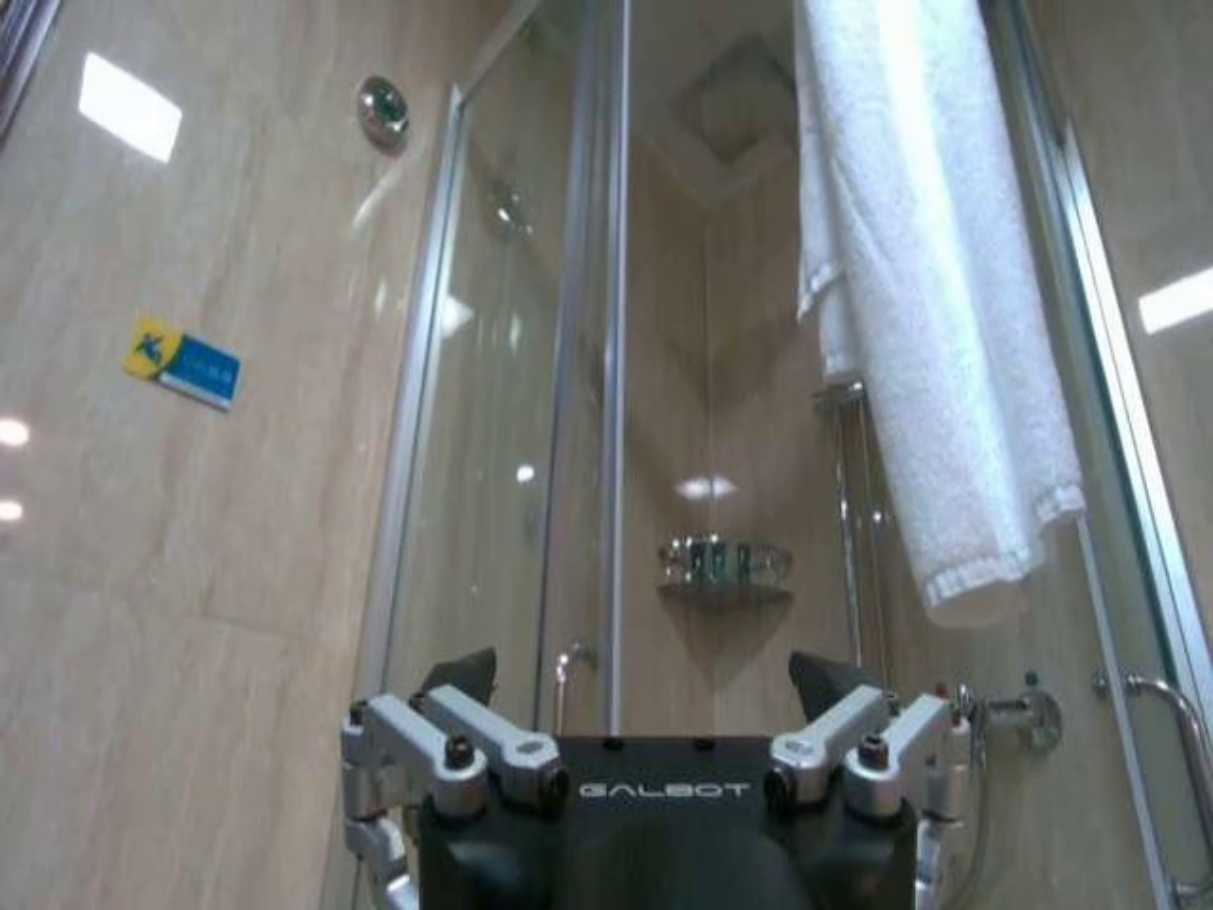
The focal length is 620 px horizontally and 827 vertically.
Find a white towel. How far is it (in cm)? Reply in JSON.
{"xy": [929, 285], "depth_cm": 52.0}
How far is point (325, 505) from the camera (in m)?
0.896
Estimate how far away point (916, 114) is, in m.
0.577
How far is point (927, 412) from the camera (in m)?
0.483
